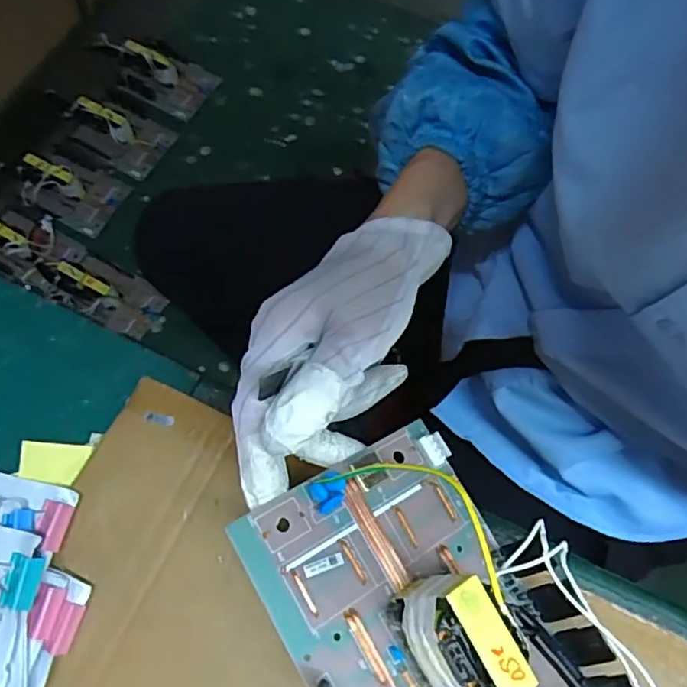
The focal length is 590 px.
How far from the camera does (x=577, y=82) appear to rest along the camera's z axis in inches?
9.79

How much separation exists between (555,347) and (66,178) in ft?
2.923

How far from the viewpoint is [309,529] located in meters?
0.256

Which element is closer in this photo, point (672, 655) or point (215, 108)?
point (672, 655)

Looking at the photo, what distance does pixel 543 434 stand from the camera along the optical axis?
16.14 inches

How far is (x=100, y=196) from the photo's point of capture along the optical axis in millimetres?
1015

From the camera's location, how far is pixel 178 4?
110.7cm

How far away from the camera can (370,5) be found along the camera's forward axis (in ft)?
3.762

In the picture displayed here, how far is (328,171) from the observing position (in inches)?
41.83

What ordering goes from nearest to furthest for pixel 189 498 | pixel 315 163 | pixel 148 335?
pixel 189 498 → pixel 148 335 → pixel 315 163

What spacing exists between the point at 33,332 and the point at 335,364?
24.2 centimetres

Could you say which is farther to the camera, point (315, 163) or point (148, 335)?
point (315, 163)

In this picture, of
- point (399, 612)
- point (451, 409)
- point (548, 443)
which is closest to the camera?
point (399, 612)

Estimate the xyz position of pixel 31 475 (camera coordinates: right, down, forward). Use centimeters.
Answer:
(-18.0, 7.7, 33.7)

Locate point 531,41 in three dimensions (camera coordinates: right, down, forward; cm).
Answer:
(9.9, -15.8, 32.0)

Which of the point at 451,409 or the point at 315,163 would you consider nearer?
the point at 451,409

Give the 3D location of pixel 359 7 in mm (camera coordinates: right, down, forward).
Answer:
(30, -632, 1148)

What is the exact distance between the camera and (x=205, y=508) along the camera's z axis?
13.00 inches

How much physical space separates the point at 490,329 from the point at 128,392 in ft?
0.810

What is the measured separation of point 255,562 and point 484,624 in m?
0.094

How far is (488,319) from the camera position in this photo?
0.425m

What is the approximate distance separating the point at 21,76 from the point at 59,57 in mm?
85

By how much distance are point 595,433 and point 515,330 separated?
88mm
